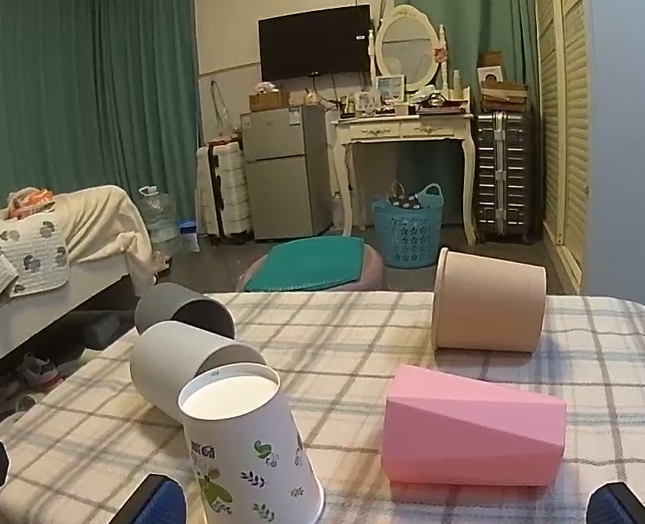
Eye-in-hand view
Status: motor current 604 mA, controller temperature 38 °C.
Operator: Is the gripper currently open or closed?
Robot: The gripper is open.
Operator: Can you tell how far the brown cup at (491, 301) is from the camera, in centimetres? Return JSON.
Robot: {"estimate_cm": 35.8}
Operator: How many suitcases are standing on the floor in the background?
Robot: Two suitcases
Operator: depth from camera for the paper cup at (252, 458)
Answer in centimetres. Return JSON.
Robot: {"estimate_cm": 21.1}
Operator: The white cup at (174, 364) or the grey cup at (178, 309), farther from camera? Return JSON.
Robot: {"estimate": "grey cup"}
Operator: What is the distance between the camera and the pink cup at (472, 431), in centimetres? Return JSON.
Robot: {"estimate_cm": 22.4}
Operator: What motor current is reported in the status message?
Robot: 604 mA
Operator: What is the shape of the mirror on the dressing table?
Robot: Oval
